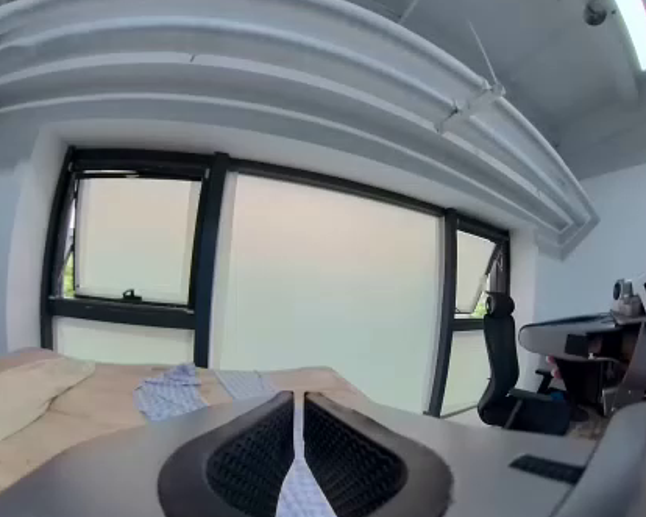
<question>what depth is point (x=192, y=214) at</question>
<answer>Estimated at 121.2 centimeters.</answer>
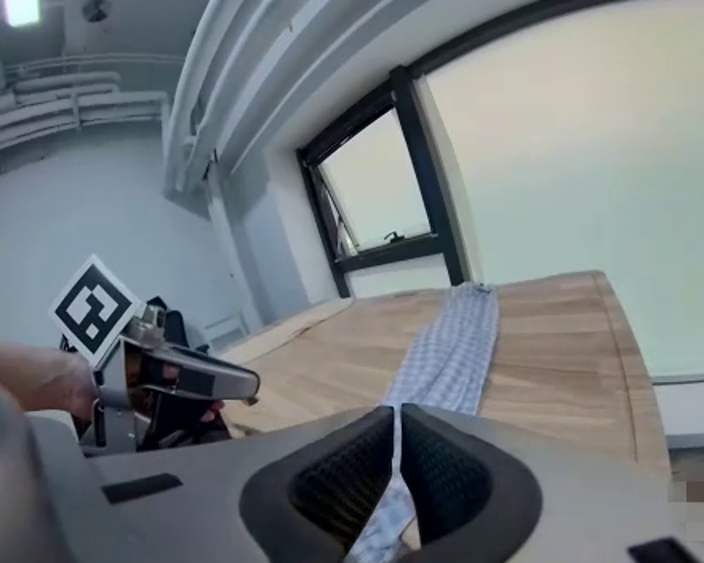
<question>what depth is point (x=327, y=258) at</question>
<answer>Estimated at 176.6 centimeters.</answer>
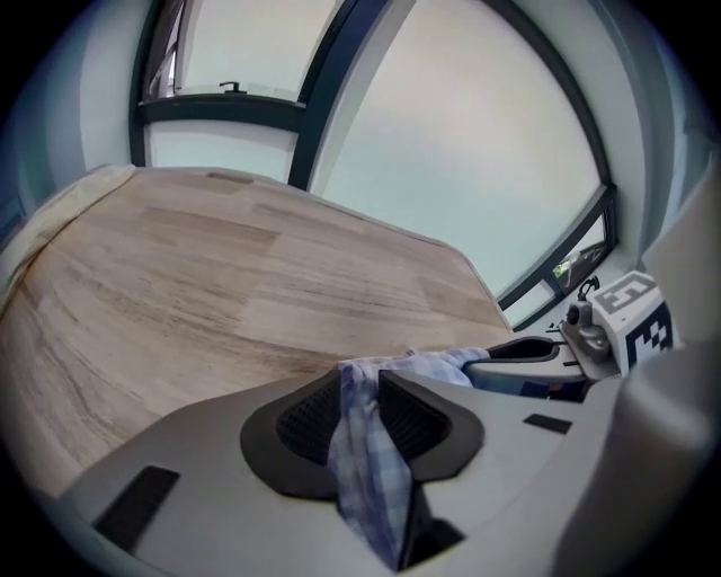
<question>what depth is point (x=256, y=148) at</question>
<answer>Estimated at 48.6 centimeters.</answer>
